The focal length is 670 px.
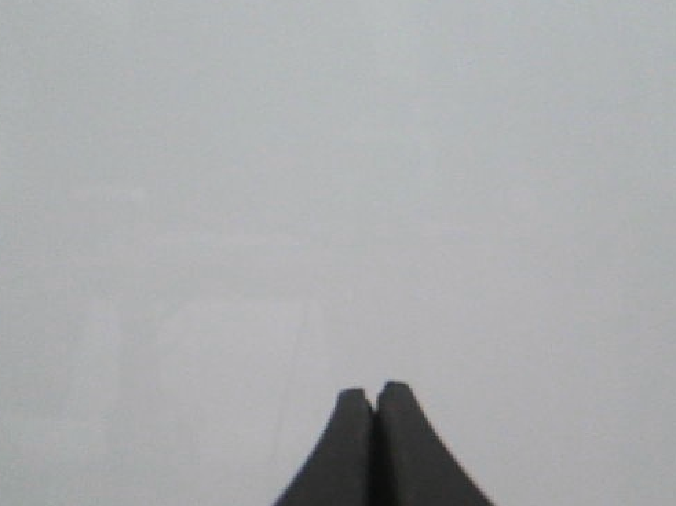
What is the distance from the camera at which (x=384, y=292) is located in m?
0.331

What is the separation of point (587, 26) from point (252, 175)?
173 mm

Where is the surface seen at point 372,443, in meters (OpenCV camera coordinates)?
(0.005, 0.026, 0.093)

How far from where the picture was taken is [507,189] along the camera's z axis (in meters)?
0.321

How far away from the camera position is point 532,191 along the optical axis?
321 mm

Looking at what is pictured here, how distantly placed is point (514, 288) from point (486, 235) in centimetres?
3.0

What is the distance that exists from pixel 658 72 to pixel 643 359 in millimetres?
140

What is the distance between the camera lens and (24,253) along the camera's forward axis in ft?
1.108

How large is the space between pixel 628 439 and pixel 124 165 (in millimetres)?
283

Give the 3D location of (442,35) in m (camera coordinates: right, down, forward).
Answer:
(0.049, -0.102, 0.314)

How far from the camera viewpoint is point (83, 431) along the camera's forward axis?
0.350m

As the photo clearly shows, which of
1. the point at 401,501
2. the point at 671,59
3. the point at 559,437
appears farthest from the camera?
the point at 559,437

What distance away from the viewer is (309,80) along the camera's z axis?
0.318m

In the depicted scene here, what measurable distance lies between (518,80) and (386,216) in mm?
90

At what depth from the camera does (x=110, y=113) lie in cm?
32.5

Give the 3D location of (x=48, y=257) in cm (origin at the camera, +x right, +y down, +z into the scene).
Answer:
(-13.9, 0.2, 33.8)

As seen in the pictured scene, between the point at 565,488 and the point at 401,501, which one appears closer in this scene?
the point at 401,501

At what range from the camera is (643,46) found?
31.2 centimetres

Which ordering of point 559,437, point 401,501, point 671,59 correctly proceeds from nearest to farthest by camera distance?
point 401,501, point 671,59, point 559,437

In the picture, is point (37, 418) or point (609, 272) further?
point (37, 418)

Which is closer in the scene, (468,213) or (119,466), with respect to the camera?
(468,213)

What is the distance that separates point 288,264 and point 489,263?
98mm

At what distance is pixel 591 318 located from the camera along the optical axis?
0.327 meters
